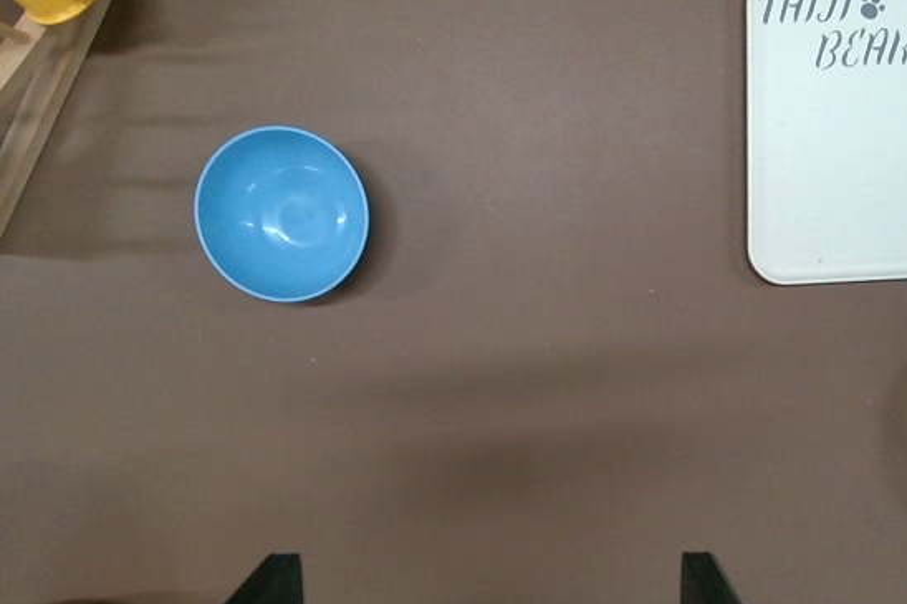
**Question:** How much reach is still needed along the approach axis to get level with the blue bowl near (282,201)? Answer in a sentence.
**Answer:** The fingertips would draw level with the blue bowl near (282,201) after a forward move of 14.8 inches.

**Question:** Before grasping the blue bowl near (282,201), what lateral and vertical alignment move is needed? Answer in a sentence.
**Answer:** To point right at the blue bowl near (282,201), I need to shift 7.9 inches to the left and 5.2 inches up.

